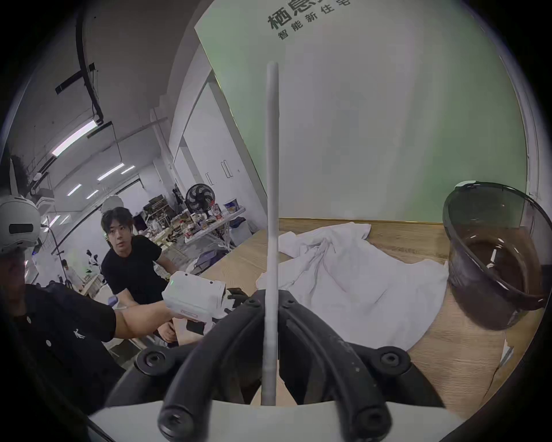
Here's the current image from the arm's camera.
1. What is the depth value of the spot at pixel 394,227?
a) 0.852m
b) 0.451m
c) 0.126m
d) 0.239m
b
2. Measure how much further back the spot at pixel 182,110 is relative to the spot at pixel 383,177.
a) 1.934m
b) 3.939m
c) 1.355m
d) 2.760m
a
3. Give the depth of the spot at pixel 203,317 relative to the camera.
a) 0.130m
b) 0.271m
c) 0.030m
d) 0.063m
b
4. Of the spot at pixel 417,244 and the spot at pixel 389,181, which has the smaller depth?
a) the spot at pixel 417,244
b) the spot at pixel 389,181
a
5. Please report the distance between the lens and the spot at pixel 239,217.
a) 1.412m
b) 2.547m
b
